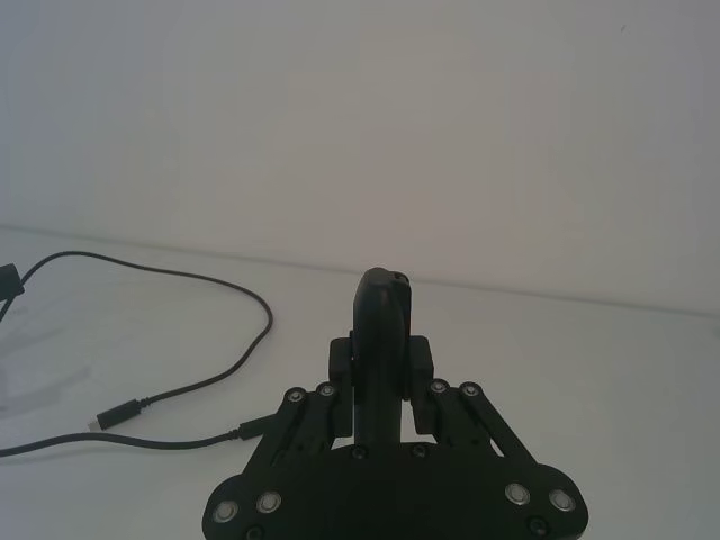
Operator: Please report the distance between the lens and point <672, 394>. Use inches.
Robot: 13.7 in.
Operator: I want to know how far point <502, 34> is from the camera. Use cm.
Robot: 41.5 cm.
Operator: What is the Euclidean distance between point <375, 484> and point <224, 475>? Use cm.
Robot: 21.0 cm.
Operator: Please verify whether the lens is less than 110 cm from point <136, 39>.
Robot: Yes.
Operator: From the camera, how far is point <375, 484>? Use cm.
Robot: 10.4 cm.
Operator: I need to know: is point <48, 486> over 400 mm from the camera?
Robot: No.
